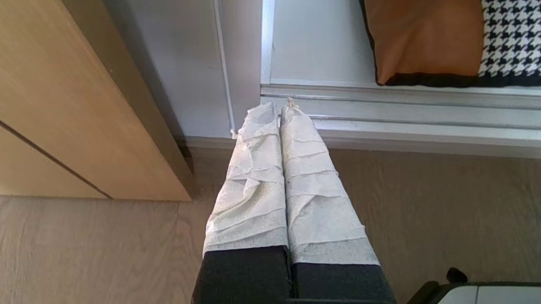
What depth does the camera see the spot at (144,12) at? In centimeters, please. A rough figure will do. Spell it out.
Thirty-eight centimetres
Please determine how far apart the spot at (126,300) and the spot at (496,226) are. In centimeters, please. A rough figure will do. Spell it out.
Sixty-seven centimetres
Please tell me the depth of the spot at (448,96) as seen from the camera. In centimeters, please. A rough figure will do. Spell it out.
Seventy-six centimetres
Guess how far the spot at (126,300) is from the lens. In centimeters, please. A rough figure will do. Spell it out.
Sixty-six centimetres
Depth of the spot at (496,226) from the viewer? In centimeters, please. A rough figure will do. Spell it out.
Seventy-five centimetres
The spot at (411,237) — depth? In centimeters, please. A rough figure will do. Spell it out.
Seventy-three centimetres
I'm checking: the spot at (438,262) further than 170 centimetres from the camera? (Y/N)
N
